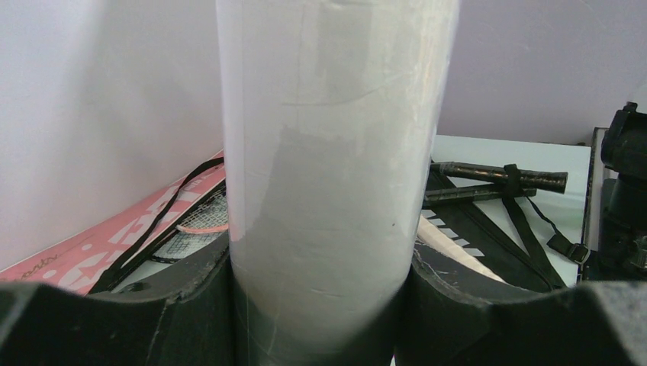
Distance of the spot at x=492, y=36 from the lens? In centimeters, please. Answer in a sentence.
The depth at the spot at x=492, y=36 is 65.7cm.

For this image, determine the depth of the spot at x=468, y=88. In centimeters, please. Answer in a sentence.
In this image, the depth of the spot at x=468, y=88 is roughly 73.0cm.

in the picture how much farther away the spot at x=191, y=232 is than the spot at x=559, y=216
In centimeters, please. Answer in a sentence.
The difference in camera distance, the spot at x=191, y=232 minus the spot at x=559, y=216, is 10.6cm.

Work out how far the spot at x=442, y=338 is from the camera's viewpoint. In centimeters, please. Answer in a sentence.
Looking through the camera, the spot at x=442, y=338 is about 7.0cm away.

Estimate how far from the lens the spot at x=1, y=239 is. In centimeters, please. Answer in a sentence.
The spot at x=1, y=239 appears at a camera distance of 52.8cm.

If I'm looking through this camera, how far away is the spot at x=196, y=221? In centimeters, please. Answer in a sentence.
The camera's distance to the spot at x=196, y=221 comes out to 57.5cm.

